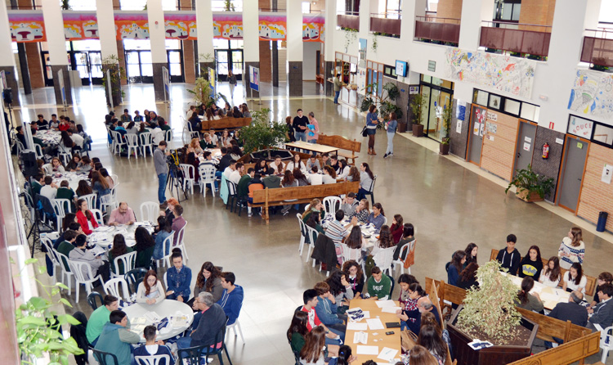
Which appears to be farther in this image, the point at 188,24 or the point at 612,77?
the point at 188,24

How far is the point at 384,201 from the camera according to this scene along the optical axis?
42.6 ft

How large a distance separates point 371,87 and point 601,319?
17.1 m

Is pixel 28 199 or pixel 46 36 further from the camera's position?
pixel 46 36

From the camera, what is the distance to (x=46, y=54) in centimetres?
3022

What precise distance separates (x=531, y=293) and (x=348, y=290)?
8.72 feet

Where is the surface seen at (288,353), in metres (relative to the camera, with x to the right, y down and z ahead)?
(-0.24, 2.36, 7.22)

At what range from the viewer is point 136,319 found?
21.6ft

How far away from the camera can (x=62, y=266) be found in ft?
27.3

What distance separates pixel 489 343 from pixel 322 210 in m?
4.51

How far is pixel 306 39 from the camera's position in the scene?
2848cm

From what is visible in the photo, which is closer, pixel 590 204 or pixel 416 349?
pixel 416 349

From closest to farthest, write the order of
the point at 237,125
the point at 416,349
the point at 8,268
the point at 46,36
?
the point at 8,268, the point at 416,349, the point at 237,125, the point at 46,36

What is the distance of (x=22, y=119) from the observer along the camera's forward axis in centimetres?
2119

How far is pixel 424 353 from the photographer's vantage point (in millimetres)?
5395

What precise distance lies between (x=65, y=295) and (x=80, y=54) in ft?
85.4

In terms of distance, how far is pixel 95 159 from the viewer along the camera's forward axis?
41.9 feet

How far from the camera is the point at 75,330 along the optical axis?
6152mm

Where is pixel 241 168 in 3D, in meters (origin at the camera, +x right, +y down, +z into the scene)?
(-1.51, -0.33, 12.15)

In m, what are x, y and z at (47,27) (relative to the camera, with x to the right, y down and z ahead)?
(-11.78, -7.05, 23.75)

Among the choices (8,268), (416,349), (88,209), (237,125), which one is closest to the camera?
(8,268)

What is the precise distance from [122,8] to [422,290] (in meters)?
28.6

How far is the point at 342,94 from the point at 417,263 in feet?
59.2
